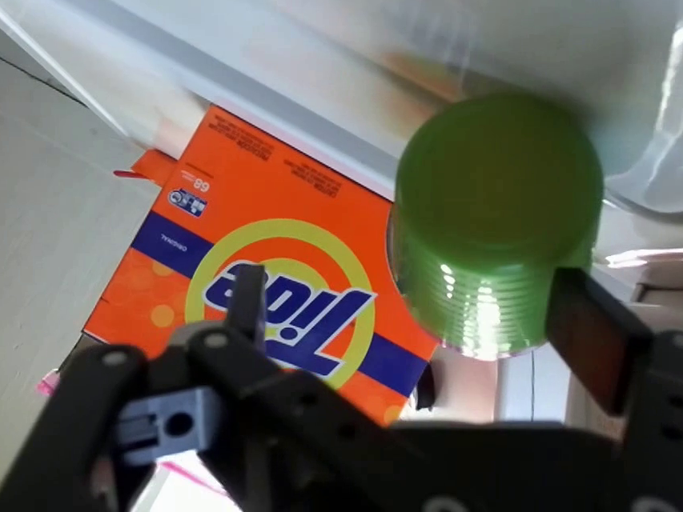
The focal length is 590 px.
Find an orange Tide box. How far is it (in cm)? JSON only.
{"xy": [259, 193], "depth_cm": 41.1}
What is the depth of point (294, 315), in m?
0.408
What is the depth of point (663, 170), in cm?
18.3
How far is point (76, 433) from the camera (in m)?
0.090
